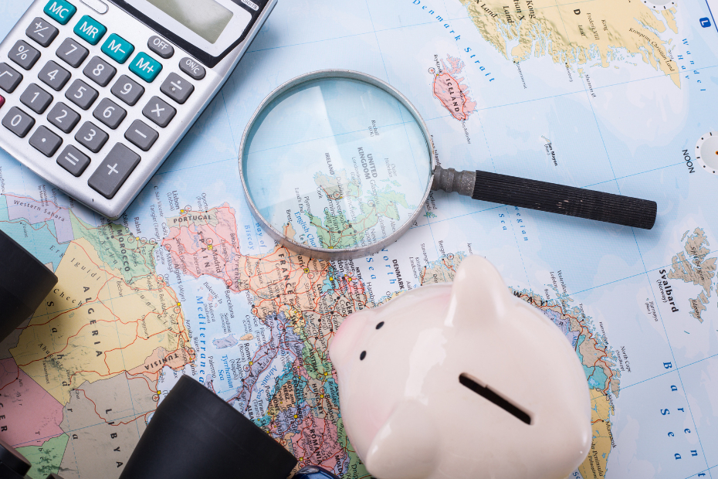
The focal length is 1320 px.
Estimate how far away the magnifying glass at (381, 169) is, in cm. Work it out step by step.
Endpoints: (278, 240), (656, 203)
Actual size ≈ 15.9 cm
Apparent size = √((656 - 278)² + (240 - 203)²) = 380 px
Distance = focal length × actual size / apparent size = 1320 × 15.9 / 380 = 55.2 cm
